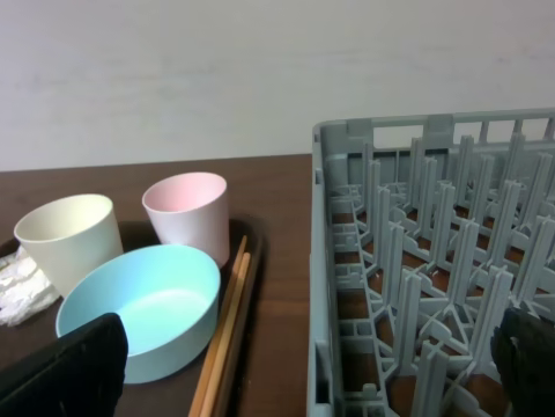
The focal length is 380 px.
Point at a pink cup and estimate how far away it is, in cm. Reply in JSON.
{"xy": [185, 220], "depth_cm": 32.2}
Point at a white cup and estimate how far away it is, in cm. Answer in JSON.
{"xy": [74, 216], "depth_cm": 34.8}
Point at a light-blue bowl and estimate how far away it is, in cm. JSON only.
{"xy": [154, 285], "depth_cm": 33.5}
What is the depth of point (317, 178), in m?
0.318
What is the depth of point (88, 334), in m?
0.082
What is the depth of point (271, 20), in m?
0.529
